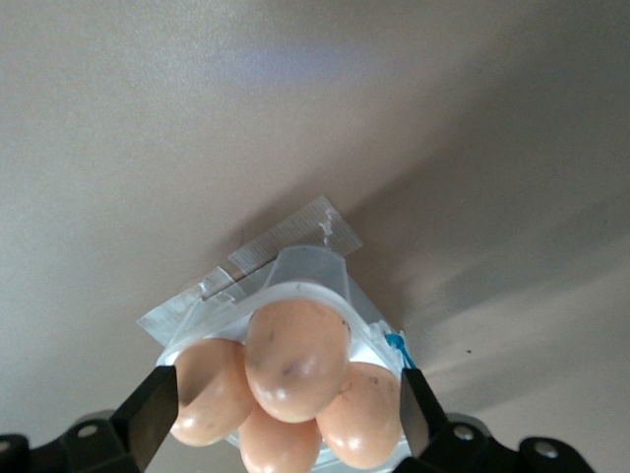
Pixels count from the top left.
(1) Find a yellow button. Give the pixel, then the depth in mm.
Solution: This image doesn't seem to have a yellow button in it.
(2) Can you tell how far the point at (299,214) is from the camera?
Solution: 166 mm
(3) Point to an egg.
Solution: (297,358)
